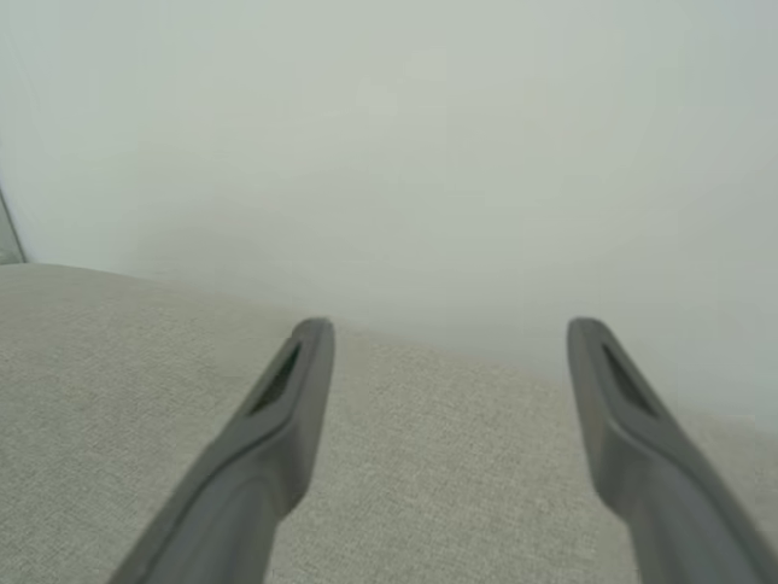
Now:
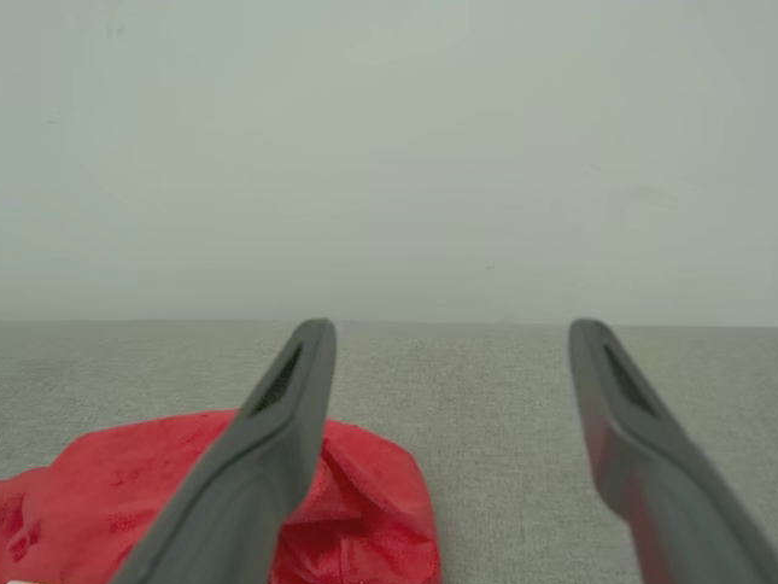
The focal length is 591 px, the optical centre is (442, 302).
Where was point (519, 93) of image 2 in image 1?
out of view
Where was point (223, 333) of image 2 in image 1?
[430, 376]
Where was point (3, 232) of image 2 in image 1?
[213, 194]
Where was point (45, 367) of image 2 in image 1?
[220, 375]
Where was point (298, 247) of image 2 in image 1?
[524, 269]
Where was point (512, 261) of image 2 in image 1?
out of view
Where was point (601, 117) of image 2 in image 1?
out of view
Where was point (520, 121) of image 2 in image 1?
out of view
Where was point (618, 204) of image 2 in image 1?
out of view
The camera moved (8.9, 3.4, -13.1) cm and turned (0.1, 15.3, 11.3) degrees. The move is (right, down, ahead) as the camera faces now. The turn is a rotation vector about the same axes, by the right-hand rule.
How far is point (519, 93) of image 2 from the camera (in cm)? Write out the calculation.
Match in image 1: out of view, so can't triangulate
Depth by eye ≈ 59.3 cm
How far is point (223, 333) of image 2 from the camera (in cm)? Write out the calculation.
Match in image 1: (430, 376)
Lens distortion: small
Without the rotation = (430, 376) rotated by (-0.1, -15.3, -11.3) degrees = (284, 397)
Parallax in y = 397 − 333 = 64 px
Pixels from centre = 397 − 302 = 95 px
Depth = (focal length × move down − pixels from centre × move ahead) / parallax = (591 × 3.4 − 95 × (-13.1)) / 64 = (2009.4 − (-1244.5)) / 64 = 3253.9 / 64 = 50.8 cm
